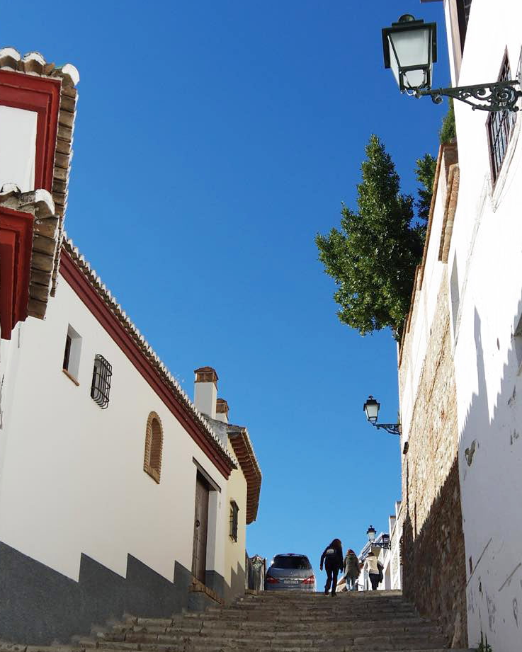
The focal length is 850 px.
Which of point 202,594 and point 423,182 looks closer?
point 202,594

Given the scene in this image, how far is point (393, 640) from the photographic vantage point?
338 inches

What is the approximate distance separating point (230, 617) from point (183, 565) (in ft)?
8.50

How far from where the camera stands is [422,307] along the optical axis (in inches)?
540

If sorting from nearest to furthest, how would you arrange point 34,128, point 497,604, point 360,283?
point 497,604
point 34,128
point 360,283

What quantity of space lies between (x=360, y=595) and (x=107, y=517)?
6.20 m

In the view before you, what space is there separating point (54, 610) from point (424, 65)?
6448 millimetres

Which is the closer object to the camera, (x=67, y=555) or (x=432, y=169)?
(x=67, y=555)

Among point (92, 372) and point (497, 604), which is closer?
point (497, 604)

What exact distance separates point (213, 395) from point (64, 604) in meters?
10.8

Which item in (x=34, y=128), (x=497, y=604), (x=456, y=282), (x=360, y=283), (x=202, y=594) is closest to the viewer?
(x=497, y=604)

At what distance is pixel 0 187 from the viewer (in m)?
6.90

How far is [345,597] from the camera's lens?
1407cm

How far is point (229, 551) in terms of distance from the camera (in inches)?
705

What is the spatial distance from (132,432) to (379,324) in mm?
8682

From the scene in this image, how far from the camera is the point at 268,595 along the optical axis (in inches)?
649

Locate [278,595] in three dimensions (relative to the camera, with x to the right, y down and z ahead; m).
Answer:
(0.34, 5.19, 16.09)

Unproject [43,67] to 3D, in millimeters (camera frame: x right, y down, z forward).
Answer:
(-2111, -2512, 8484)

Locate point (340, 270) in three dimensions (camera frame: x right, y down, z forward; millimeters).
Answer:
(1862, -1308, 19850)

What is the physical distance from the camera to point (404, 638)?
28.7 feet

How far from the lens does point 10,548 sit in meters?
8.13

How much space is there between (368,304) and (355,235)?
1628mm

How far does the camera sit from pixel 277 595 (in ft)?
52.9
